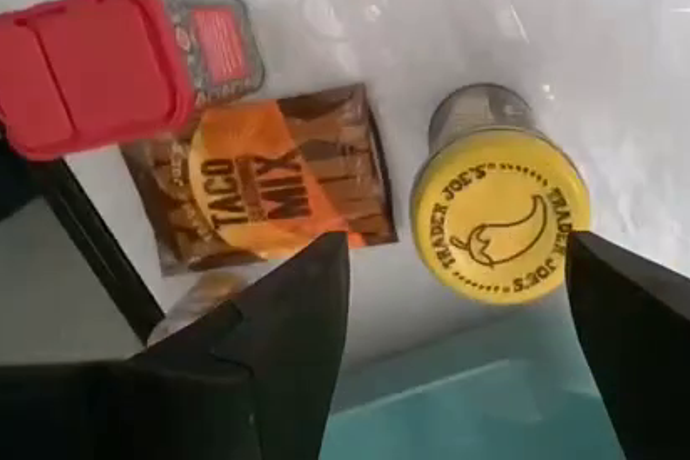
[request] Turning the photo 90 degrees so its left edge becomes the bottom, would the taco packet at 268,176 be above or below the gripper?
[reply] Below.
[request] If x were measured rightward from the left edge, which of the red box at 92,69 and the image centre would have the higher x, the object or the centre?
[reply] The centre.
